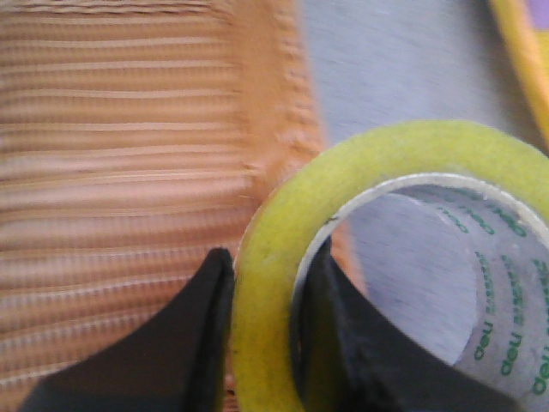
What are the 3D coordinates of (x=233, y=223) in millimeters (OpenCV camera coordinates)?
(-27, 24, 278)

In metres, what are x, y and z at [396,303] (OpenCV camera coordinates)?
(0.083, 0.080, 0.289)

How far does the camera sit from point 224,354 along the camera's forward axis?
0.327ft

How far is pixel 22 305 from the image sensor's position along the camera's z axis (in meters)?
0.24

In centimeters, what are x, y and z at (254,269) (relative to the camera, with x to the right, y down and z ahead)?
(-0.5, 2.2, 11.0)

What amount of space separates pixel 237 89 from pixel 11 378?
22.7cm

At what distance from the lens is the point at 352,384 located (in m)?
0.07

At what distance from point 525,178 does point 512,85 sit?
0.30 metres

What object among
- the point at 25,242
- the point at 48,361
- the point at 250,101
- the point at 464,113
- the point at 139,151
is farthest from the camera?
the point at 464,113

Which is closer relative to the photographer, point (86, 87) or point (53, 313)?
point (53, 313)

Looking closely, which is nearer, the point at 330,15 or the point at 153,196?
the point at 153,196

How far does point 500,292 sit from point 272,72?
19.7 cm

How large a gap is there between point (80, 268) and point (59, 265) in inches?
0.47

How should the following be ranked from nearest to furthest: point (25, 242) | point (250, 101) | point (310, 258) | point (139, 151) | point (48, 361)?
point (310, 258) < point (48, 361) < point (25, 242) < point (139, 151) < point (250, 101)

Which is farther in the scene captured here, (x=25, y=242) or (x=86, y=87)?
(x=86, y=87)

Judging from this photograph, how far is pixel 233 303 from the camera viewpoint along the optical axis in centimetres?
10.9

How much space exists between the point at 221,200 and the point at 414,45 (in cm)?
22.7

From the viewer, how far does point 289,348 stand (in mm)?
109

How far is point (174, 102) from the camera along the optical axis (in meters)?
0.30

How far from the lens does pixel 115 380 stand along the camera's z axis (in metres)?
0.06

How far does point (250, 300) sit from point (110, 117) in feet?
0.75

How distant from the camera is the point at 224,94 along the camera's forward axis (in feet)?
1.02

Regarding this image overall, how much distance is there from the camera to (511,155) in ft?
0.39
